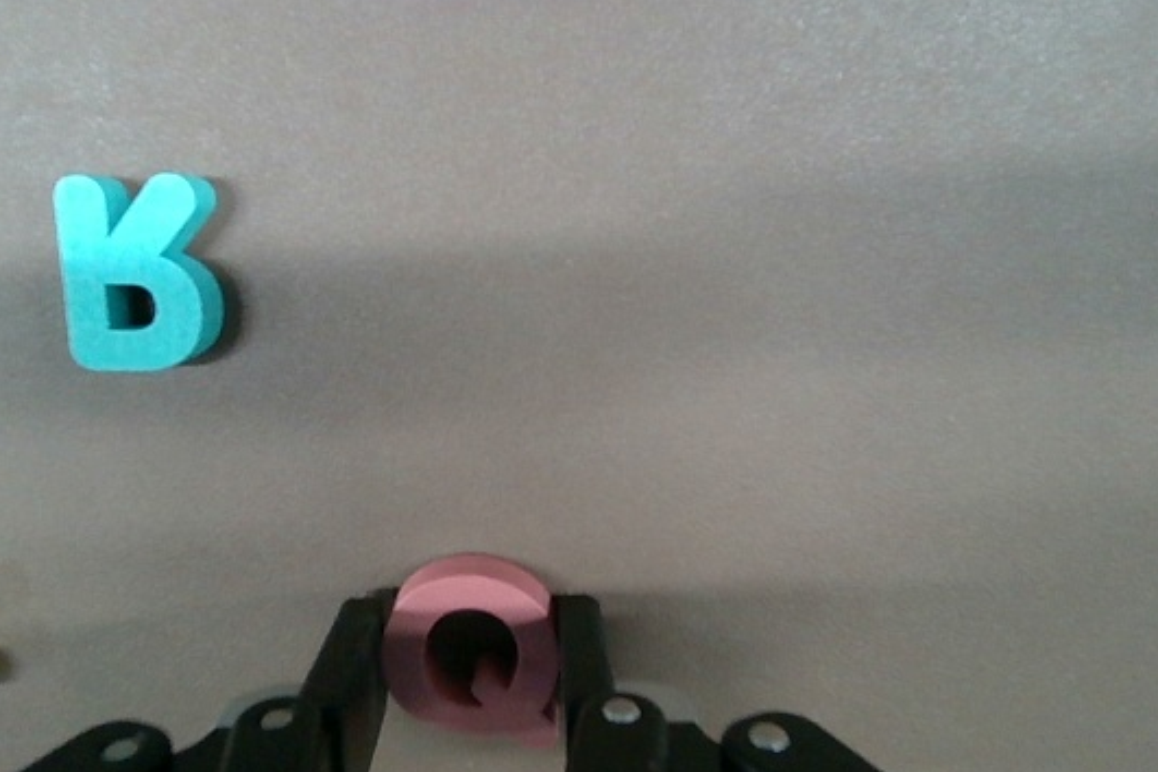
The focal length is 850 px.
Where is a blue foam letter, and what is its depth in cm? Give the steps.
Location: (121, 247)
Opposite edges: (134, 199), (147, 368)
Span in the image = √((147 - 134)² + (368 - 199)²) = 169 px
Actual span ≈ 2.9 cm
Depth = focal length × actual span / span in the image = 850 × 2.9 / 169 = 14.6 cm
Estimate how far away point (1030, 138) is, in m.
0.132
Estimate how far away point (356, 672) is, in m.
0.133
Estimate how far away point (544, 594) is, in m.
0.150
